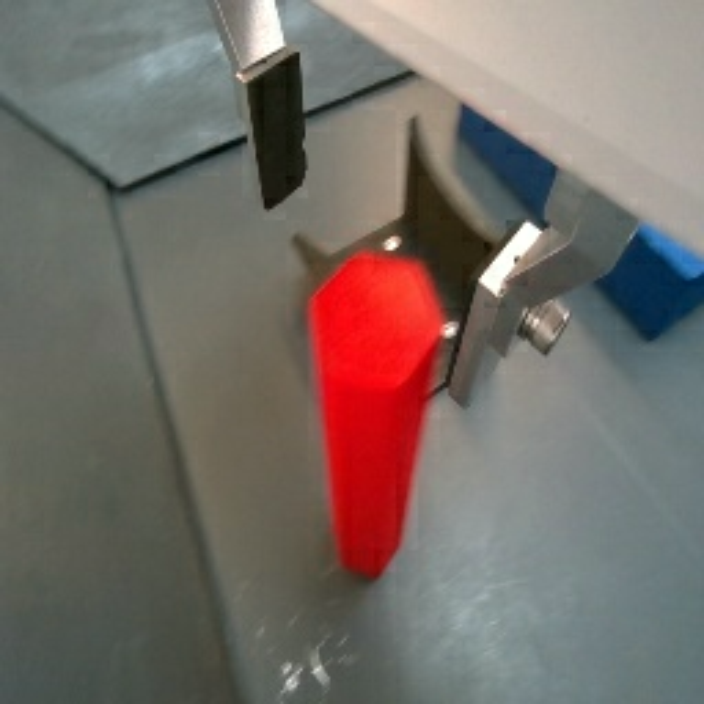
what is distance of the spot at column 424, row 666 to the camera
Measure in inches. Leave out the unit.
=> 8.7
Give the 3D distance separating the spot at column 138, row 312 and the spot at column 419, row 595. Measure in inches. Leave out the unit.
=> 10.1
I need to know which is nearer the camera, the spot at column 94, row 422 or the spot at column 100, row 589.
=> spot at column 100, row 589
